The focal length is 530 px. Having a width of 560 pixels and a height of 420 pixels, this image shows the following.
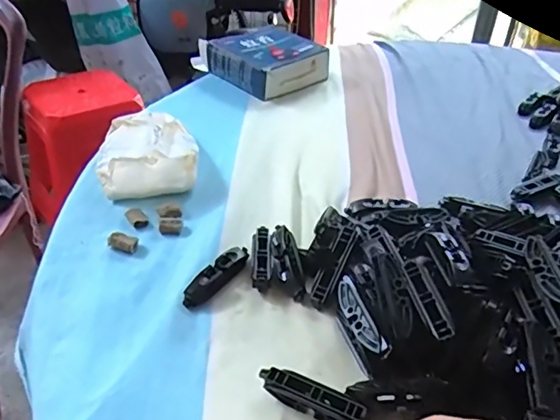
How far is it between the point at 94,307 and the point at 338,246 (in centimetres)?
21.9

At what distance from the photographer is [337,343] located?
1.424 ft

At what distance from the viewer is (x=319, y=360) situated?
1.369 ft

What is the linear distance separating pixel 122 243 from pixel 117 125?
0.210 meters

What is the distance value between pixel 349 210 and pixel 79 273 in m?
0.277

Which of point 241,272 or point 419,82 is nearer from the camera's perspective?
point 241,272

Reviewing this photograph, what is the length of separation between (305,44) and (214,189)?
0.389 m

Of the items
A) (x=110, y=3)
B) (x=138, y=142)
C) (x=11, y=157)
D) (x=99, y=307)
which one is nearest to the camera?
(x=99, y=307)

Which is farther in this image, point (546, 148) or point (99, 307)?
point (546, 148)

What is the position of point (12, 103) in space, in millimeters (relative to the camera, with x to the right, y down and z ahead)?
(-615, -245, 1221)

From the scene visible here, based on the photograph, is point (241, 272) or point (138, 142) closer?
point (241, 272)

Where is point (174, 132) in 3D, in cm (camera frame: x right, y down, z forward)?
(-13.2, -9.8, 66.4)

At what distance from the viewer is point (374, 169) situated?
2.124 feet

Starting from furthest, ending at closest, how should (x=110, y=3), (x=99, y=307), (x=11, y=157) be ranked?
1. (x=110, y=3)
2. (x=11, y=157)
3. (x=99, y=307)

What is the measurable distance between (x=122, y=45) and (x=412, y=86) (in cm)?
174.7

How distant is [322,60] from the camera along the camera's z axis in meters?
0.850

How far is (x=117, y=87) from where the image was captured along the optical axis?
1.664m

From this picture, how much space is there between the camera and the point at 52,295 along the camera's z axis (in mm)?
475

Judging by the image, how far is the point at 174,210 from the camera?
55.4 cm

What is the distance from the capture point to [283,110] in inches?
30.29

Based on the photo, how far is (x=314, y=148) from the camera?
68.1cm

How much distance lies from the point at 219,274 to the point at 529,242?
0.265 metres

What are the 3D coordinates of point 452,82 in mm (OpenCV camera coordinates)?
(285, -211, 881)
